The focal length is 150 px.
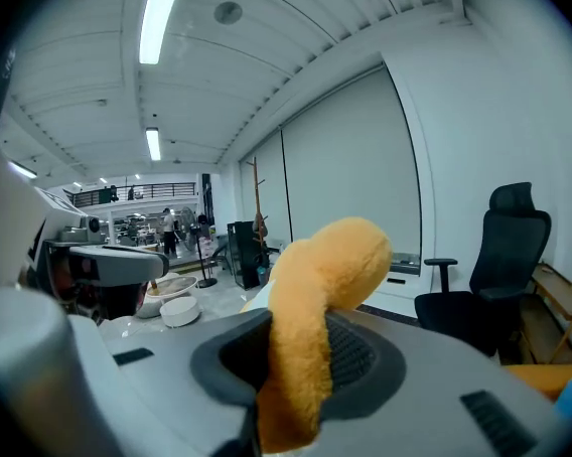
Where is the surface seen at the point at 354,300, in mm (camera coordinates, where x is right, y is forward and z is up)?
(52, 102, -55)

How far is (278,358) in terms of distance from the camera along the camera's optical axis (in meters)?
0.08

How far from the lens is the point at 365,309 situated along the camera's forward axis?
1.27 m

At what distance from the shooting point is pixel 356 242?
0.11 m

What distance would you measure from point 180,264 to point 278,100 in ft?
12.79

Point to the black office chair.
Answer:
[496, 271]

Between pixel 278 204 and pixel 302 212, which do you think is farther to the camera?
pixel 278 204

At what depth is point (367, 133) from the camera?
1.24 m

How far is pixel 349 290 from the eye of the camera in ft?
0.33

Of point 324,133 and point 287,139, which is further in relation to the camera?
point 287,139

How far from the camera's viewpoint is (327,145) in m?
1.62

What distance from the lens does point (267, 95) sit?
6.099 ft

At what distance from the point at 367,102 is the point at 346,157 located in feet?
2.05

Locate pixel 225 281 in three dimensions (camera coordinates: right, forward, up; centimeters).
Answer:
(-111.5, 259.6, -95.0)

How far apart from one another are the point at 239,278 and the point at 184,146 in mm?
3000

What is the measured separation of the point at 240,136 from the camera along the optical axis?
2.83m

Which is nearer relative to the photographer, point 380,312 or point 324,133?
point 380,312

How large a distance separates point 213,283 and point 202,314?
38.59 inches
